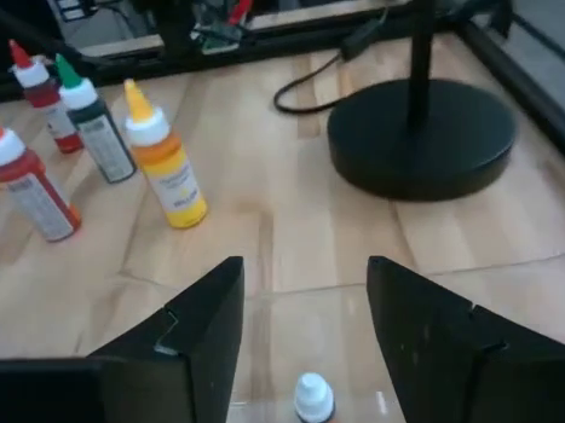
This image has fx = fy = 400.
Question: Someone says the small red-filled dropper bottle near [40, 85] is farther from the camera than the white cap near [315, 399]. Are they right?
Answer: yes

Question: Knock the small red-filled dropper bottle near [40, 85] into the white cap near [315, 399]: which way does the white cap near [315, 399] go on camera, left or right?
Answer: right

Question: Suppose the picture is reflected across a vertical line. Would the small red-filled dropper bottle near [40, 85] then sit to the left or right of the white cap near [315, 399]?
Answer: right

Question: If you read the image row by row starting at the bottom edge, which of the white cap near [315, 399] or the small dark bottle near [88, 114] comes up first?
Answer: the white cap

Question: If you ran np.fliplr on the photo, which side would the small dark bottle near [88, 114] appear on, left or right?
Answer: right

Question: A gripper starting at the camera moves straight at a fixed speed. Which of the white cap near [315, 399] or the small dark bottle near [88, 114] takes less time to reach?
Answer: the white cap

